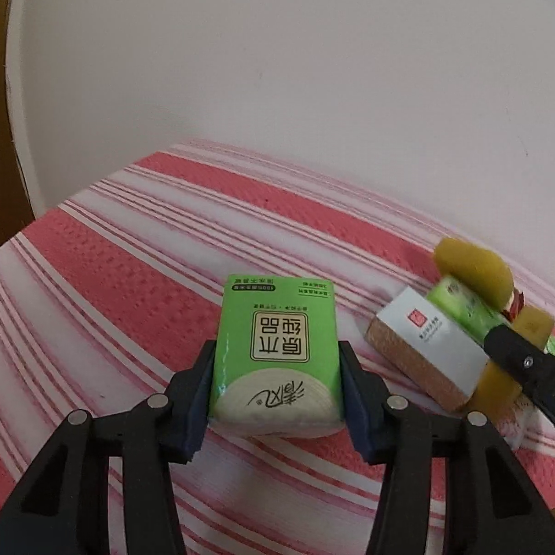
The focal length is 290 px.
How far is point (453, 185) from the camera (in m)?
0.300
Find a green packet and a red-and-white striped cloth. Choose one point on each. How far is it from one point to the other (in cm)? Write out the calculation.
Green packet: pixel (276, 382), depth ~ 9.4 cm
Red-and-white striped cloth: pixel (102, 299), depth ~ 17.6 cm
Offset in the image plane ~ 12.3 cm
Depth offset = 17.6 - 9.4 = 8.2 cm
Straight-line distance = sqrt(offset in the image plane**2 + depth offset**2) = sqrt(12.3**2 + 8.2**2) = 14.8 cm
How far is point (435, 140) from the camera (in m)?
0.279
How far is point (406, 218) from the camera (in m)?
0.309
